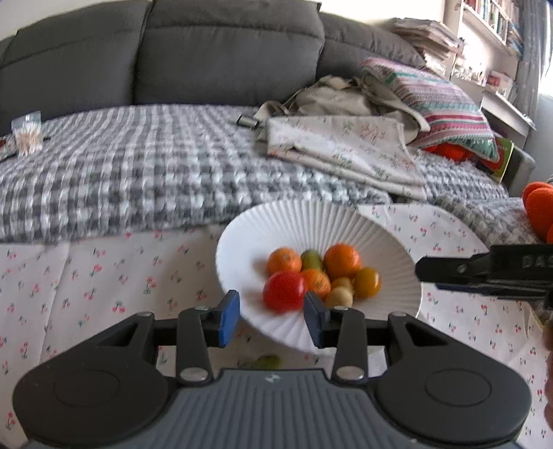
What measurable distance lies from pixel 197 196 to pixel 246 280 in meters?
0.144

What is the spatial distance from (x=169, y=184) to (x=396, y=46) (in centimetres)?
106.1

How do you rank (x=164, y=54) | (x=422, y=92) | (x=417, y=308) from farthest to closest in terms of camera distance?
(x=164, y=54), (x=422, y=92), (x=417, y=308)

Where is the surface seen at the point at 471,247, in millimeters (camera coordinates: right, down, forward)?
(314, 34, 341)

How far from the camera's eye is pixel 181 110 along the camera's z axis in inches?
24.52

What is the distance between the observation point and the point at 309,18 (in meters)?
0.702

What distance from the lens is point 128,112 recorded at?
0.575 metres

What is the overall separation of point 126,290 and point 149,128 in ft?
1.196

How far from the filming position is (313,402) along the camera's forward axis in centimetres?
4.9

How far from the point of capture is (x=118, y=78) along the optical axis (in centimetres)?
60.6

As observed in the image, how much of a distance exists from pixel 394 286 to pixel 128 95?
0.836 metres

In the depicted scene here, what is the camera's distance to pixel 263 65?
69.5cm

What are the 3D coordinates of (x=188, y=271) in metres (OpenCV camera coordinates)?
(-0.094, 0.050, 0.270)

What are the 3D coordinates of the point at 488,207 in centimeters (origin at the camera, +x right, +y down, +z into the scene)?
(40.9, -3.7, 39.2)

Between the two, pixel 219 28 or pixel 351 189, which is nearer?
pixel 351 189

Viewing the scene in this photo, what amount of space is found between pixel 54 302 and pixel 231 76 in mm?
715

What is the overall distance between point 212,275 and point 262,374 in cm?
22.1

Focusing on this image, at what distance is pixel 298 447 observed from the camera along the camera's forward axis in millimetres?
37

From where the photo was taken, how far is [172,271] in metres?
0.267

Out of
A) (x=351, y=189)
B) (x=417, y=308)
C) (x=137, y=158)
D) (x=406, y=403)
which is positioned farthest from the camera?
(x=351, y=189)

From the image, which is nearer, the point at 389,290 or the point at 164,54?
the point at 389,290

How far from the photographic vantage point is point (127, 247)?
281 mm

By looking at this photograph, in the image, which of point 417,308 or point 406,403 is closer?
point 406,403
